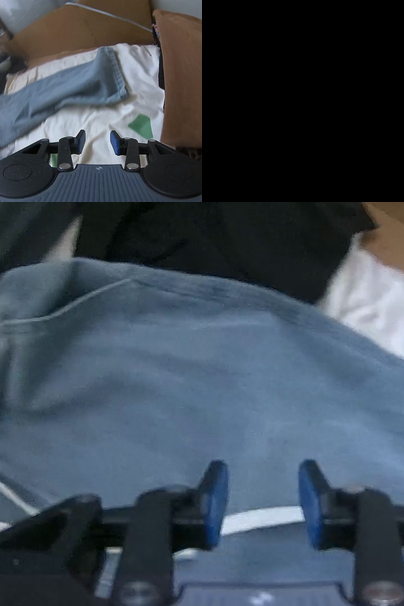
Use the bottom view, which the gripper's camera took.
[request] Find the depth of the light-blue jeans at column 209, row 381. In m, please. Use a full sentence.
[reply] From where the picture was taken, the light-blue jeans at column 209, row 381 is about 0.328 m away.
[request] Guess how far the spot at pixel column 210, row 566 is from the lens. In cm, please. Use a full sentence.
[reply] The spot at pixel column 210, row 566 sits 29.0 cm from the camera.
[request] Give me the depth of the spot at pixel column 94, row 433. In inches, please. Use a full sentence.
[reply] The spot at pixel column 94, row 433 lies at roughly 12.4 in from the camera.
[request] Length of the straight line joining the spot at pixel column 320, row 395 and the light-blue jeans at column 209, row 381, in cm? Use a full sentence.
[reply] The distance separating the spot at pixel column 320, row 395 and the light-blue jeans at column 209, row 381 is roughly 9.5 cm.
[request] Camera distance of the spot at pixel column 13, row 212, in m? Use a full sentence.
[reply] The distance from the camera to the spot at pixel column 13, row 212 is 0.318 m.
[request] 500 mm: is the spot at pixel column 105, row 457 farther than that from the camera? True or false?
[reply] false
